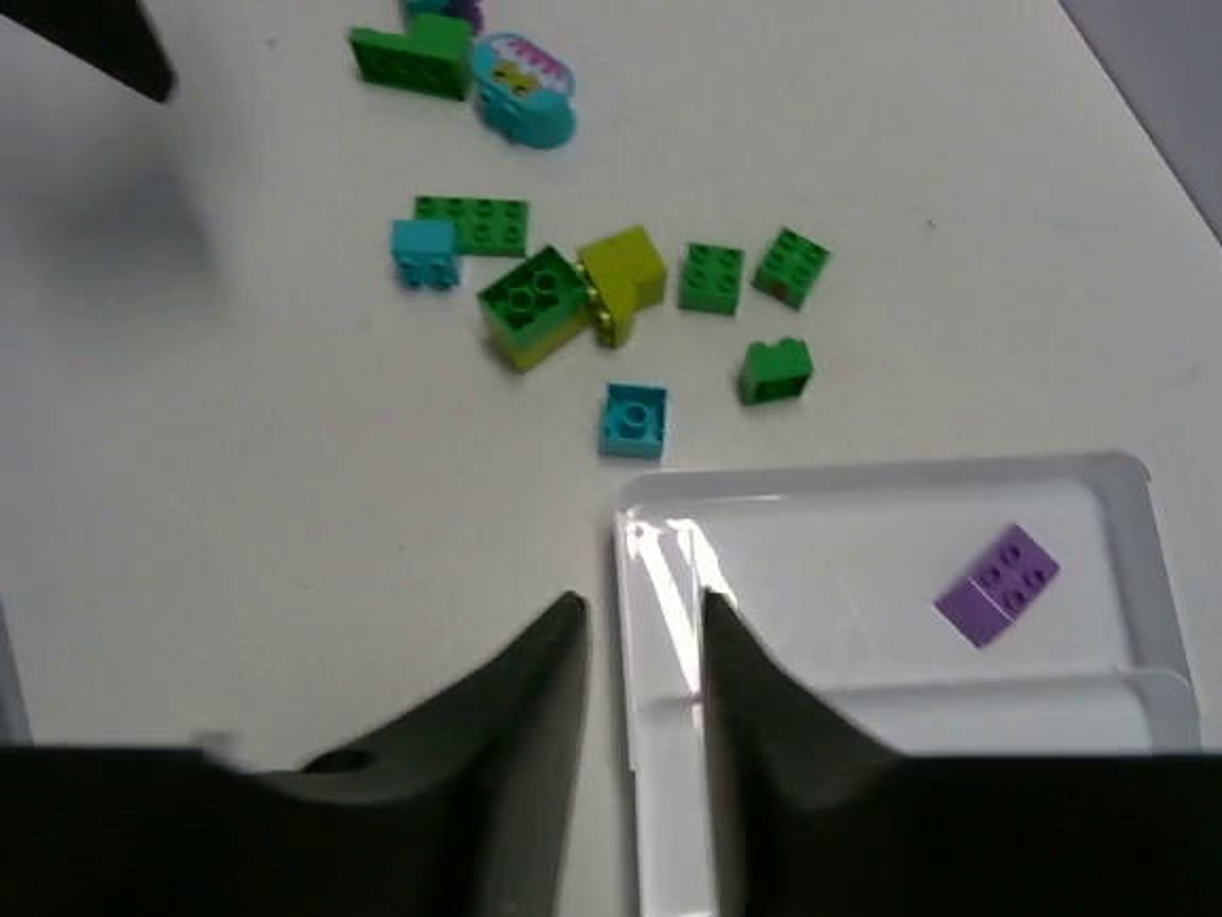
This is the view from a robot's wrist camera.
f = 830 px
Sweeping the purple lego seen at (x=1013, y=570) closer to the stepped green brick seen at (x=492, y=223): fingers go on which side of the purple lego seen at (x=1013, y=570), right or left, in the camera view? Right.
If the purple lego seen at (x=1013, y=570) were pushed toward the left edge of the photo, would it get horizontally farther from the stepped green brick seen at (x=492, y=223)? No.
